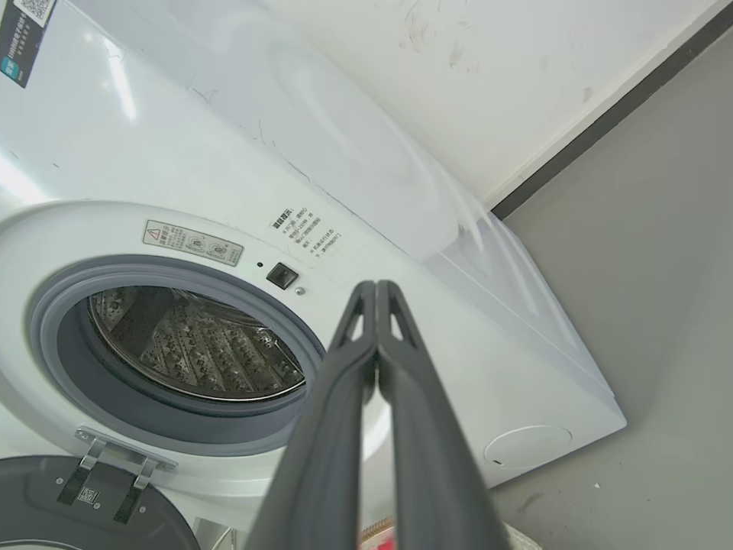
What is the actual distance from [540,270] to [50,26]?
801mm

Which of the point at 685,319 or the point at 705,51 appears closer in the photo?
the point at 685,319

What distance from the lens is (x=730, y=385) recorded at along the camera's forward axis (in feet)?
1.388

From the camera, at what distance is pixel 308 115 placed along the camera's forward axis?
0.377 metres

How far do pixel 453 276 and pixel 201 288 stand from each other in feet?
0.791

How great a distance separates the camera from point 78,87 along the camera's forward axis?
0.786 feet

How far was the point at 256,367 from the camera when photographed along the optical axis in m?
0.814

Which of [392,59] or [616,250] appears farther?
[392,59]

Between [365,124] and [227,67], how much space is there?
0.257m

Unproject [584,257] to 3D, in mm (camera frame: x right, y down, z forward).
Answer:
(414, -33, 701)

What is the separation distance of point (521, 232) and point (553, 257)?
0.142 m

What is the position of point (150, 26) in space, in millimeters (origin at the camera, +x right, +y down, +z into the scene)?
(-153, -176, 259)

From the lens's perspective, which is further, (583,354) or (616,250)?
(616,250)

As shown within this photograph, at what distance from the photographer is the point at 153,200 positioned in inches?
11.26

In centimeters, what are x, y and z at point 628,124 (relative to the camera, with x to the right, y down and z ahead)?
(56.8, -32.8, 78.8)

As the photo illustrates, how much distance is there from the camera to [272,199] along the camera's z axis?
285 mm

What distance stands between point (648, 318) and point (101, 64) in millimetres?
696

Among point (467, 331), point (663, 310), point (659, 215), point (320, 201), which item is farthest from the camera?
point (659, 215)

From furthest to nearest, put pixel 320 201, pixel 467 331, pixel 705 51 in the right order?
pixel 705 51 → pixel 467 331 → pixel 320 201

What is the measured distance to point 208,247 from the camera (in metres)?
0.335

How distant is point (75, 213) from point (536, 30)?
2.742 feet

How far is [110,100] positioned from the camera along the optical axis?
0.801 ft

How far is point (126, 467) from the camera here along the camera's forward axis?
0.541 m
